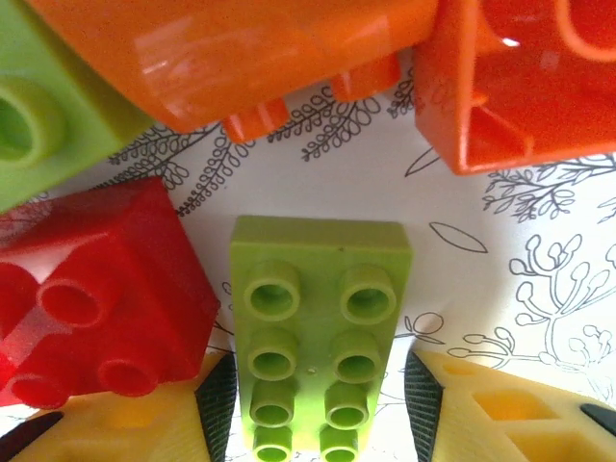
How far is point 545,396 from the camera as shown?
66 mm

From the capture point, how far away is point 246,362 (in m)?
0.078

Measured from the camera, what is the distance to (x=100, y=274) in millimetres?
55

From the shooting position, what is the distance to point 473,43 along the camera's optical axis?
33 mm

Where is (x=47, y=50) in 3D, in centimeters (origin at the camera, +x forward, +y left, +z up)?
(3.8, 2.7, 1.9)

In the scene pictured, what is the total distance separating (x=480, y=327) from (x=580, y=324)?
0.023 metres

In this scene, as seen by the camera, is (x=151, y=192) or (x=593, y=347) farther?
(x=593, y=347)

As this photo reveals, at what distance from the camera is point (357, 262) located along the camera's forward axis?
64 millimetres

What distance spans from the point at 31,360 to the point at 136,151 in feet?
0.128

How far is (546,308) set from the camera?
0.270ft

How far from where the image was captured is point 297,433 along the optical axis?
0.091 metres

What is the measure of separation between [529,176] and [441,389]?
0.137 feet

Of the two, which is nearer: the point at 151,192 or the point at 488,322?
the point at 151,192

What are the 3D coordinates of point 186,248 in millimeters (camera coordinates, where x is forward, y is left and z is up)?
(71, 24, -3)

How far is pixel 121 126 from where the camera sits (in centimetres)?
4.5

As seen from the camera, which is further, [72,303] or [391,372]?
[391,372]

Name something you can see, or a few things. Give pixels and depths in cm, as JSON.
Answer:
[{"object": "red brick", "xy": [96, 308], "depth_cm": 5.7}, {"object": "light green brick", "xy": [318, 308], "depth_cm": 7.0}]

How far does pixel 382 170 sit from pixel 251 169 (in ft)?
0.075
